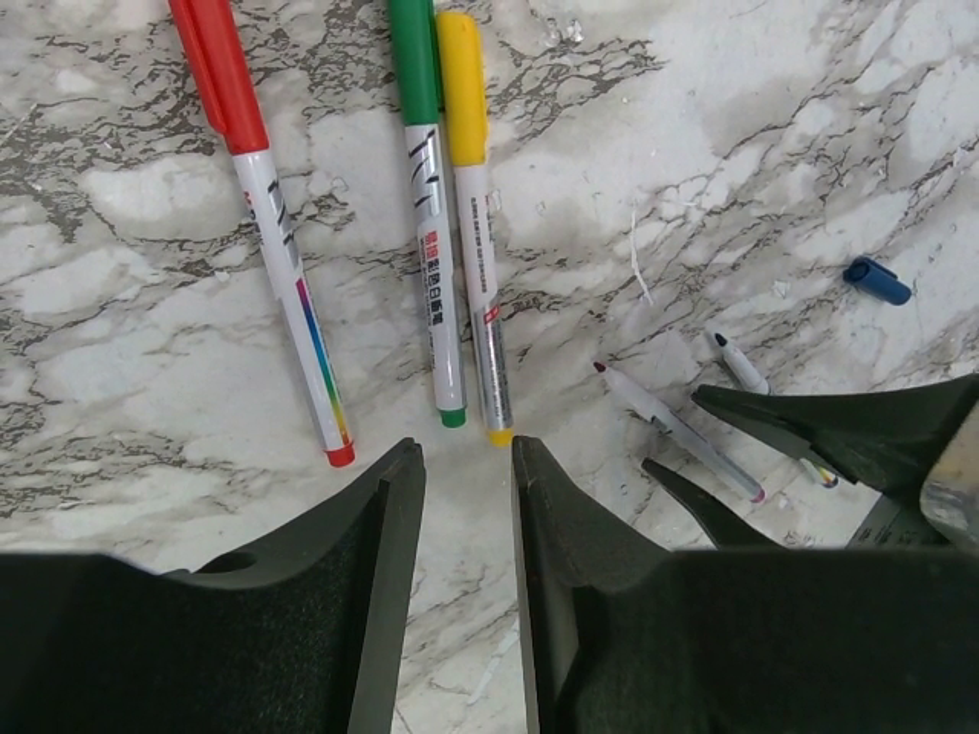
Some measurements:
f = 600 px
<question>Relative to the gripper, how far over to the left or right is the blue cap? Measure in millimetres. Count right as positive.</question>
<answer>+181</answer>
<question>Relative to the gripper, how far over to the left or right is the pen at pixel (205, 23)? Measure in millimetres. Positive means right.</question>
<answer>-62</answer>
<question>Relative to the gripper, how far over to the left or right is the white marker at pixel (644, 401)? Measure in millimetres. Positive means right.</question>
<answer>+69</answer>
<question>How far does the arm still need to advance before the fingertips are even with the white marker at pixel (644, 401)? Measure in millimetres.</question>
<answer>68</answer>
<question>Going 95 millimetres along the direction the fingers point: short of the blue cap still? Return a boolean.</question>
<answer>true</answer>
<question>Given the gripper's current pointing direction, how far ahead of the fingertips is the pen at pixel (205, 23)? Measure in millimetres.</question>
<answer>77</answer>
